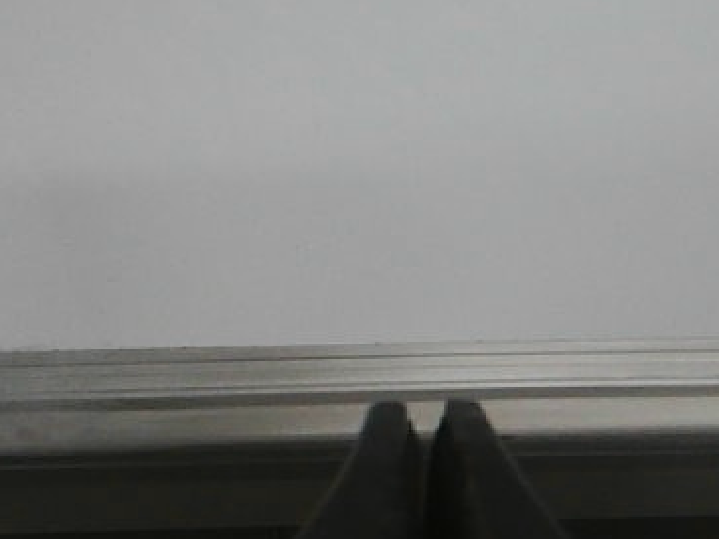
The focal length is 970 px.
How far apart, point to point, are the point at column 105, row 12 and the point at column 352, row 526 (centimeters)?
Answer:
~13.8cm
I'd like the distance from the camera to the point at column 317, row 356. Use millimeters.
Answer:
~182mm
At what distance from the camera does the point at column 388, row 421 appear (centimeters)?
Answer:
~10.6cm
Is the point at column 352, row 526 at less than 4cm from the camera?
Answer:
nope
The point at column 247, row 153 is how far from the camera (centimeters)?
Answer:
~18.9cm
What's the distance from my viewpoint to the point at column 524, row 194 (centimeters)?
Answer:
~18.6cm
